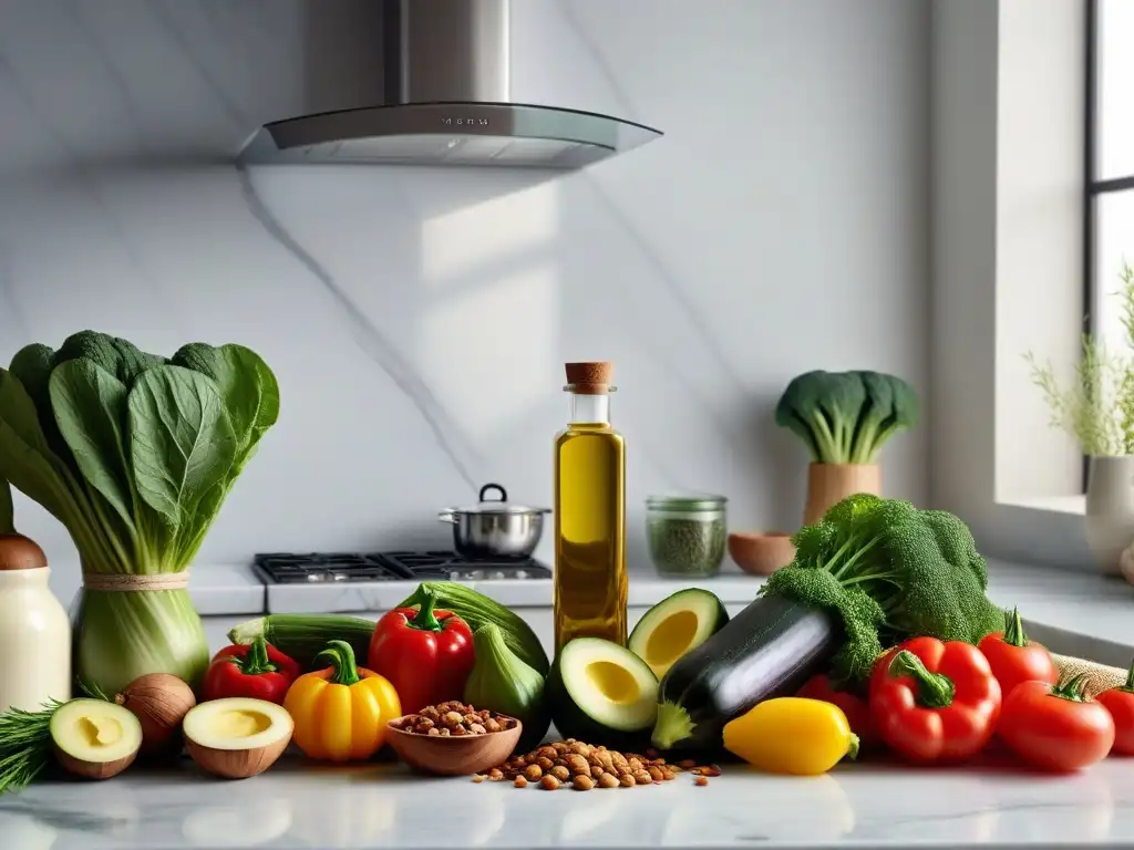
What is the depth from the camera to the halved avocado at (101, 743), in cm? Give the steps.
Edges: (50, 737), (142, 737)
Real size across the line of sight ≈ 7.7 cm
Size in the image = 142 - 50 = 92 px
Focal length ≈ 1370 px
Depth = focal length · real size / size in the image = 1370 · 7.7 / 92 = 114.7 cm
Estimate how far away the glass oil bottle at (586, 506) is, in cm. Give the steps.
Edges: (591, 360), (589, 636)
Real size across the line of sight ≈ 25.8 cm
Size in the image = √((591 - 589)² + (636 - 360)²) = 276 px
Depth = focal length · real size / size in the image = 1370 · 25.8 / 276 = 128.1 cm
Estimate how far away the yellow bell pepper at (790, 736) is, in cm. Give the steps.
Edges: (723, 739), (858, 739)
Real size across the line of sight ≈ 11.7 cm
Size in the image = 858 - 723 = 135 px
Depth = focal length · real size / size in the image = 1370 · 11.7 / 135 = 118.7 cm
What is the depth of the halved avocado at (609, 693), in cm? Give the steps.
Edges: (546, 692), (658, 692)
Real size across the line of sight ≈ 10.0 cm
Size in the image = 658 - 546 = 112 px
Depth = focal length · real size / size in the image = 1370 · 10.0 / 112 = 122.3 cm
